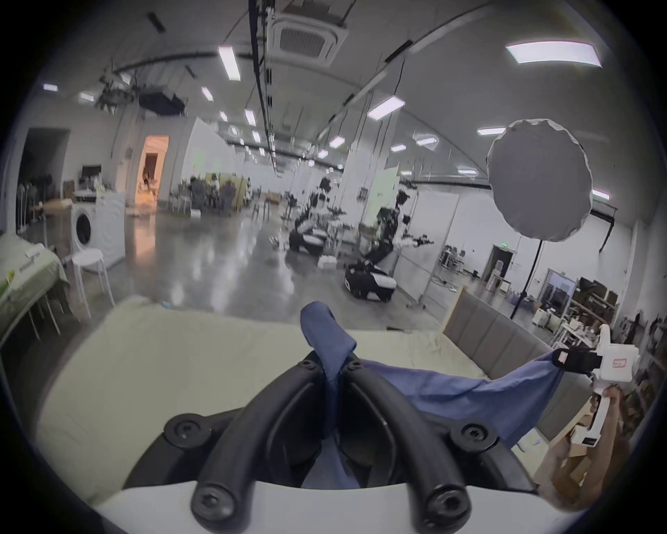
Q1. Which one's further back, the point at (416, 359) or the point at (426, 312)? Reply in plain English.
A1. The point at (426, 312) is more distant.

Q2. Which one's further back, the point at (476, 349) or the point at (387, 270)? Reply in plain English.
A2. The point at (387, 270) is more distant.

Q3. Which one's further back, the point at (245, 239) or the point at (214, 283)? Reply in plain English.
A3. The point at (245, 239) is more distant.

Q4. Estimate the camera's range to the point at (287, 252). Reply in plain English.
A4. About 12.6 ft from the camera.

Q5. For the log: distance between the point at (476, 349) and the point at (245, 239)? Reply in plain English.
A5. It comes to 13.7 ft.

Q6. How far would I have to move to get from the point at (416, 359) to the point at (426, 312) in a straight line? Reply in plain English.
A6. About 7.0 ft, straight-line.

